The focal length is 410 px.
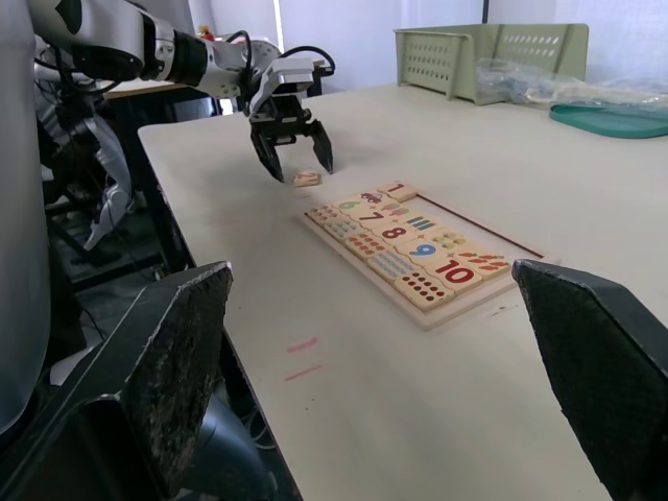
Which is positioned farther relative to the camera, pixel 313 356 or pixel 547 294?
pixel 313 356

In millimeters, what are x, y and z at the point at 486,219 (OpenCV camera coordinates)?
(136, -27, 366)

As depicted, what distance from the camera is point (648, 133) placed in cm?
50.4

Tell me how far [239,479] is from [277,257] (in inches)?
12.94

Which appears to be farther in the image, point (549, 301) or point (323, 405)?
point (323, 405)

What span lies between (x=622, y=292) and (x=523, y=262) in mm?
27

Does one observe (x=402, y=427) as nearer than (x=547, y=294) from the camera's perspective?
No

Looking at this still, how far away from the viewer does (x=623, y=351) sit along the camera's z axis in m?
0.063

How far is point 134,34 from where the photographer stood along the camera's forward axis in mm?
393

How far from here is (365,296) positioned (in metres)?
0.288

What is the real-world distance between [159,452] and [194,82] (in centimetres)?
48.0

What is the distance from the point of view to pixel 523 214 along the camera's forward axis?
36.7 cm

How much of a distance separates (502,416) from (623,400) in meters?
0.150

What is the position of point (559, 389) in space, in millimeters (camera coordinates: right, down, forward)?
(46, 29, 83)

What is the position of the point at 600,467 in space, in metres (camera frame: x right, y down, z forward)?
(0.046, 0.038, 0.070)

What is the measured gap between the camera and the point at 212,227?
405 millimetres

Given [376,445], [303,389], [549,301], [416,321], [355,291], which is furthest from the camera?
[355,291]

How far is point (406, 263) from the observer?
12.25 inches

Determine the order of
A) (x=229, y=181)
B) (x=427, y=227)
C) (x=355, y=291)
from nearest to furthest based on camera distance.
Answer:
(x=355, y=291), (x=427, y=227), (x=229, y=181)

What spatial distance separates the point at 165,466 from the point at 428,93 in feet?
2.863

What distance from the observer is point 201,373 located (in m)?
0.081

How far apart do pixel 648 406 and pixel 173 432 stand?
75 millimetres

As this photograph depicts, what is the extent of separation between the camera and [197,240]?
0.384m
